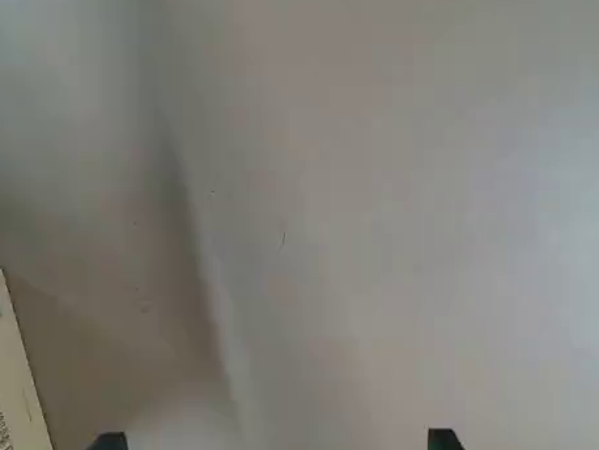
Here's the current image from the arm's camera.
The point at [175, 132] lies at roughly 596 mm from the camera.
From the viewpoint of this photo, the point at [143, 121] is 598 mm away.
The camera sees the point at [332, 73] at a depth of 574 mm.
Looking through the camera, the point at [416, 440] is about 595 mm away.
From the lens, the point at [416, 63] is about 559 mm away.
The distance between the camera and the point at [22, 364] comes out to 626 mm.
